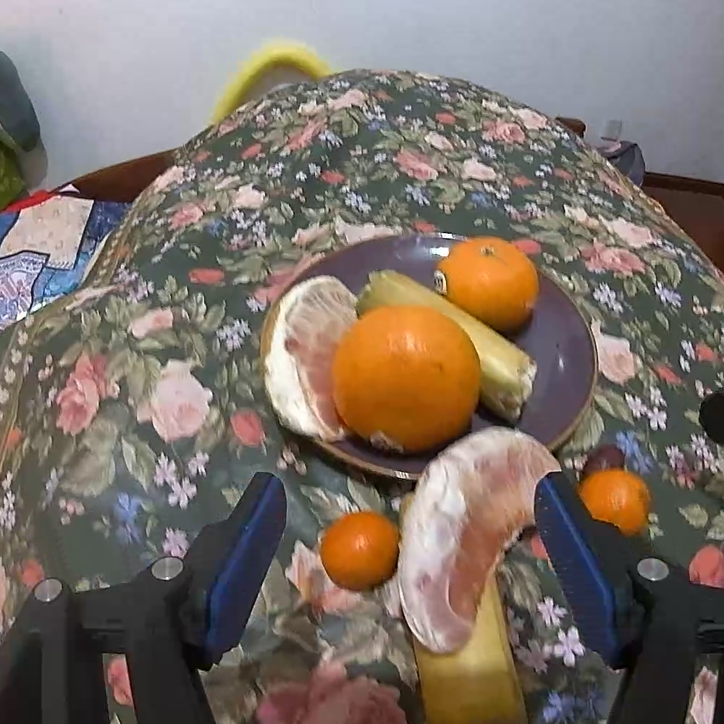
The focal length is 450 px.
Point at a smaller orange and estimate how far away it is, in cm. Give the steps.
Position in the image: (489, 281)
Endpoints: (449, 252), (533, 305)
Span in the image = √((533 - 449)² + (305 - 252)²) = 99 px
Physical span ≈ 6.0 cm
Depth = focal length × physical span / span in the image = 450 × 6.0 / 99 = 27.3 cm
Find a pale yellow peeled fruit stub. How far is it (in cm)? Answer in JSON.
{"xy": [499, 365], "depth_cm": 21.8}
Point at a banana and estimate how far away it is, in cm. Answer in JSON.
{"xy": [470, 674], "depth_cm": 12.5}
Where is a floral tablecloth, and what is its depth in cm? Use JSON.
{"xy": [136, 362], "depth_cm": 22.3}
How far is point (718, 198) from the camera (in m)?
1.821
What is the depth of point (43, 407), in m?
0.216
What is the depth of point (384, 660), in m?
0.147
